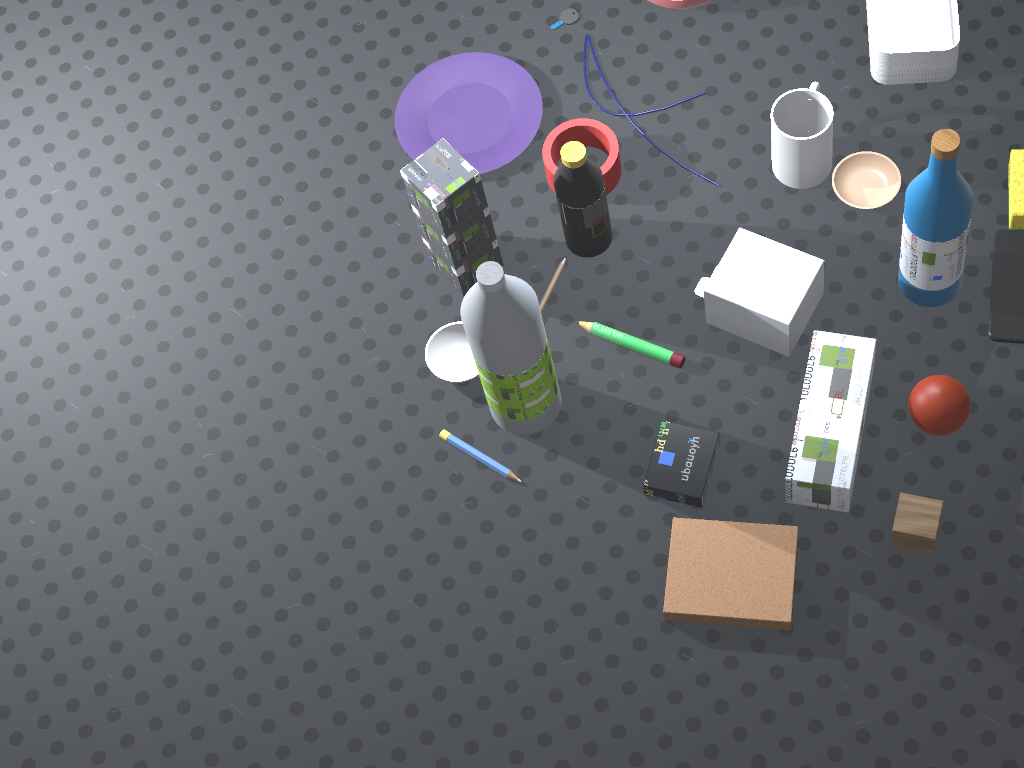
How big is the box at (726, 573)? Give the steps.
Actual size ~ 14.2 cm
Edges: (668, 569), (794, 578)
Apparent size = sqrt((794 - 668)**2 + (578 - 569)**2) = 126 px
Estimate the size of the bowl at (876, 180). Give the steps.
Actual size ~ 8.4 cm
Edges: (832, 180), (900, 180)
Apparent size = 900 - 832 = 68 px
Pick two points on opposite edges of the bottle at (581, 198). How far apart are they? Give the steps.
Actual size ~ 5.8 cm
Edges: (558, 203), (605, 194)
Apparent size = sqrt((605 - 558)**2 + (203 - 194)**2) = 48 px
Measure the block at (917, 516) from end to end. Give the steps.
Actual size ~ 6.3 cm
Edges: (911, 551), (921, 497)
Apparent size = sqrt((921 - 911)**2 + (551 - 497)**2) = 55 px
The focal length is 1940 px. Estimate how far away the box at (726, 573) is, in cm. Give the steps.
Depth = focal length * actual size / apparent size = 1940 * 14.2 / 126 = 218.6 cm
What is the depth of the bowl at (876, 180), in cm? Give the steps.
Depth = focal length * actual size / apparent size = 1940 * 8.4 / 68 = 239.6 cm
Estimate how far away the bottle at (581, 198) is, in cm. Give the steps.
Depth = focal length * actual size / apparent size = 1940 * 5.8 / 48 = 234.4 cm
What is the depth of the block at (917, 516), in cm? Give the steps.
Depth = focal length * actual size / apparent size = 1940 * 6.3 / 55 = 222.2 cm
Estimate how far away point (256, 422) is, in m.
2.405
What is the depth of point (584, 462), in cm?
232.1
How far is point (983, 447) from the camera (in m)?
2.263
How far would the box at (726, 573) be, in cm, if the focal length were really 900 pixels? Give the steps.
Depth = focal length * actual size / apparent size = 900 * 14.2 / 126 = 101.4 cm
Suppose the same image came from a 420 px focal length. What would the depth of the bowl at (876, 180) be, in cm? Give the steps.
Depth = focal length * actual size / apparent size = 420 * 8.4 / 68 = 51.9 cm
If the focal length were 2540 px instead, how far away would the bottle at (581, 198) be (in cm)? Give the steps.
Depth = focal length * actual size / apparent size = 2540 * 5.8 / 48 = 306.9 cm
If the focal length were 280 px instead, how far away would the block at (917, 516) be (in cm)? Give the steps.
Depth = focal length * actual size / apparent size = 280 * 6.3 / 55 = 32.1 cm
